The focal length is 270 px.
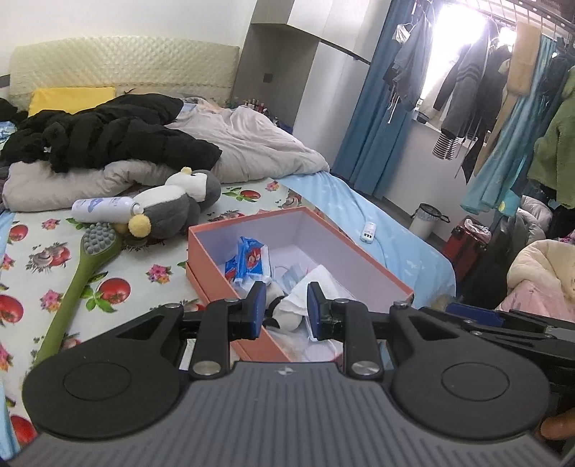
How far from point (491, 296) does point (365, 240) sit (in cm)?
122.6

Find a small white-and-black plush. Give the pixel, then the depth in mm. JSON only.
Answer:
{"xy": [283, 320], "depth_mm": 461}

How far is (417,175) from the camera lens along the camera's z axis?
7.720ft

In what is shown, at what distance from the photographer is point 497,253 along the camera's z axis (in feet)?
4.368

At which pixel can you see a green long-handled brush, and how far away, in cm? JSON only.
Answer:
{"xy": [82, 266], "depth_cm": 42.7}

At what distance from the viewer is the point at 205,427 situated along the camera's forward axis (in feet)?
0.132

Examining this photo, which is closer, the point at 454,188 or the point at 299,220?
the point at 299,220

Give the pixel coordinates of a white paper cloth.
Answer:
[325, 283]

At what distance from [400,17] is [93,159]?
2.709 meters

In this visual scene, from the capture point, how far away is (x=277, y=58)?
2122 millimetres

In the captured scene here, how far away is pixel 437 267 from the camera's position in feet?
2.771

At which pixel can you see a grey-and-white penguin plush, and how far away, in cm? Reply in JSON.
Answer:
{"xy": [173, 208], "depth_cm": 56.4}

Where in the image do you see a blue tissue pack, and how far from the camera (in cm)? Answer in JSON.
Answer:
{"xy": [248, 260], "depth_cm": 53.8}

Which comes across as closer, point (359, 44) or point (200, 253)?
point (200, 253)

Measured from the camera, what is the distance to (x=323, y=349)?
467 mm

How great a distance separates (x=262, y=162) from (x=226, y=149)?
158mm

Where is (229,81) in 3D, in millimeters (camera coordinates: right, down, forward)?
(-483, -1214, 1992)

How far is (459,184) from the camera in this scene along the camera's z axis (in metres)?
2.029

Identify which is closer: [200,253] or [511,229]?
[200,253]

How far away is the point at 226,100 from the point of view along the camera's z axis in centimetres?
207.3

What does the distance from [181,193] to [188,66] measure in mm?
1645

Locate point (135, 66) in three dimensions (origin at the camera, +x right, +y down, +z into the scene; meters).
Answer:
(-1.086, -1.142, 1.442)

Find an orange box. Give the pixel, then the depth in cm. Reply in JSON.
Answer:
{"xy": [272, 227], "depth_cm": 64.4}
